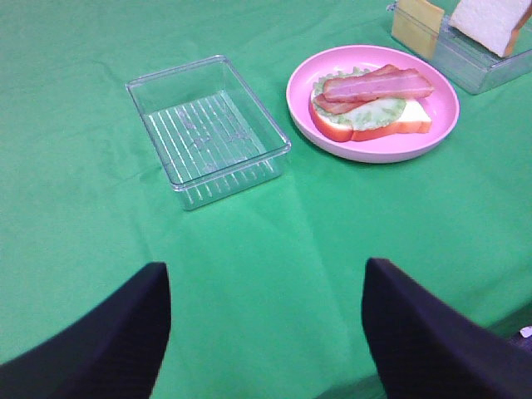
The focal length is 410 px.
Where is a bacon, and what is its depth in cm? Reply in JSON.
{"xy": [403, 83], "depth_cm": 52.0}
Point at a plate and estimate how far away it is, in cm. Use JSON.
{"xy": [442, 105], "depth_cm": 52.0}
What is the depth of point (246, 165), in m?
0.421
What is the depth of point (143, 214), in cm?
43.8
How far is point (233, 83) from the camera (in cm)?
53.0
